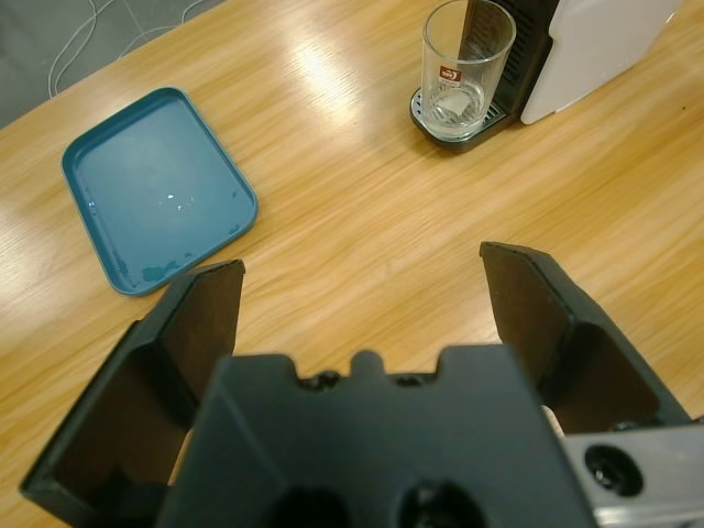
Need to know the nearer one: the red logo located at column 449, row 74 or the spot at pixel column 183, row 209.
red logo located at column 449, row 74
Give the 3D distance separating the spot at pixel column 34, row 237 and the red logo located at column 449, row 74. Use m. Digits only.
0.469
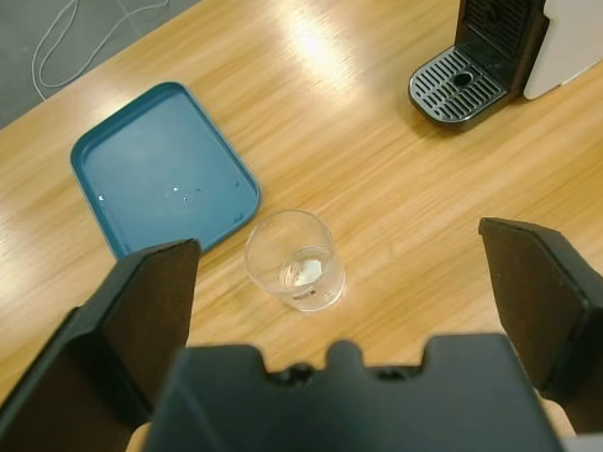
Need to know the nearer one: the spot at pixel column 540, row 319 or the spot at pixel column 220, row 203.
spot at pixel column 540, row 319
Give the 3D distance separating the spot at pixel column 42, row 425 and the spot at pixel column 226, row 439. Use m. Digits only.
0.040
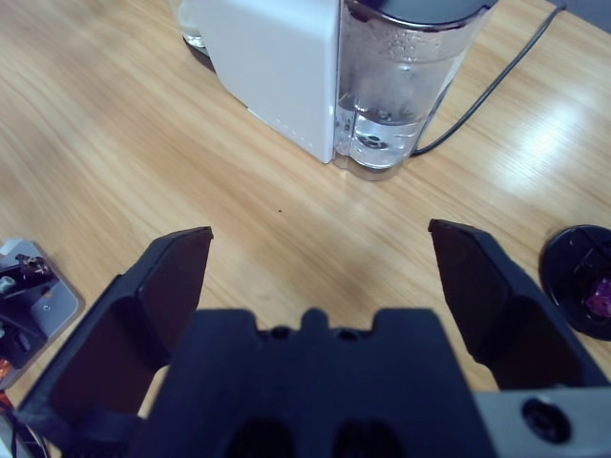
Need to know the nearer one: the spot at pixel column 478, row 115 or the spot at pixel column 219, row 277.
spot at pixel column 219, row 277
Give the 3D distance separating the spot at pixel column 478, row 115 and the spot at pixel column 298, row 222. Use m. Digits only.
0.247
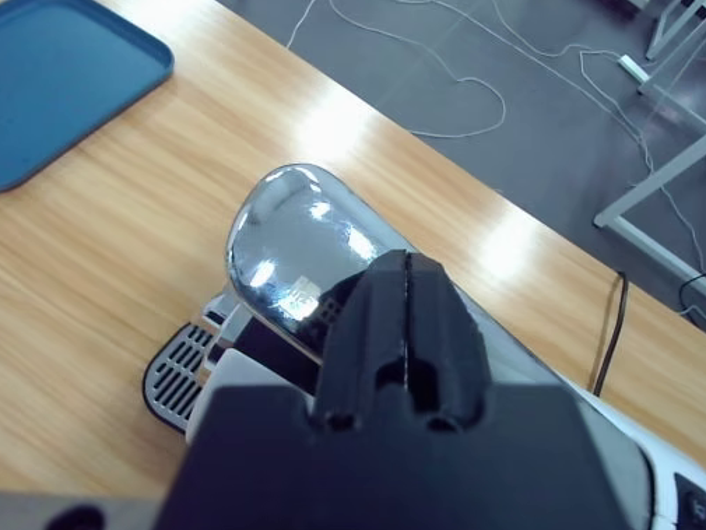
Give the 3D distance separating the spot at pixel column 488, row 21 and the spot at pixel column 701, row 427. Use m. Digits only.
2.343
